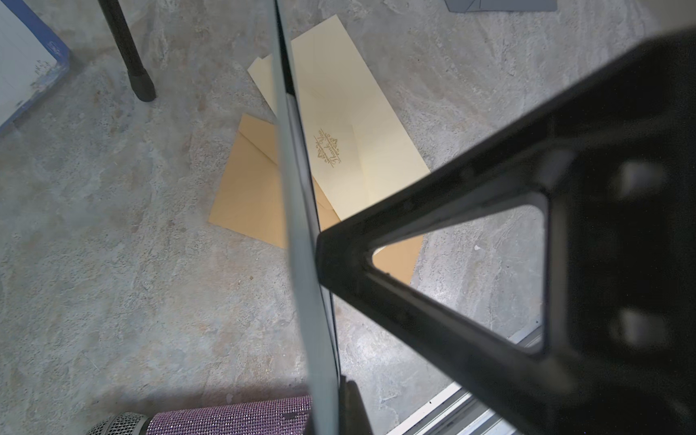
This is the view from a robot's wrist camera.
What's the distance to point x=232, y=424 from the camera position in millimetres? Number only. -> 222
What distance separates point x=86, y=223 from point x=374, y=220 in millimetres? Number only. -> 306
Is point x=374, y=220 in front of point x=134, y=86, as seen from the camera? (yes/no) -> Yes.
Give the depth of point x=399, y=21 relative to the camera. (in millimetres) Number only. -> 302
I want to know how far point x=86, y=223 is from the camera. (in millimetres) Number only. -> 246
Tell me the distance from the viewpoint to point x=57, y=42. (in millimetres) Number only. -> 252
